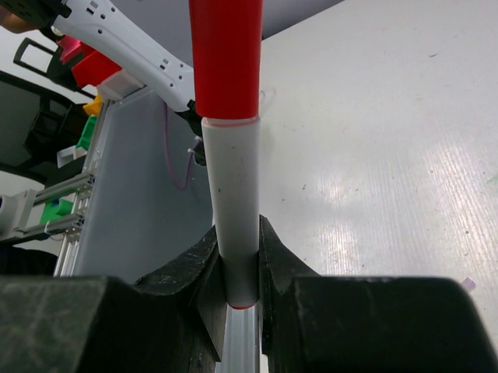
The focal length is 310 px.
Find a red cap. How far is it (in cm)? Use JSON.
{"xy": [226, 25], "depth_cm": 5.5}
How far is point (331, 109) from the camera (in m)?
0.52
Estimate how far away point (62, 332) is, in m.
0.03
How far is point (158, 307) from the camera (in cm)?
4.6
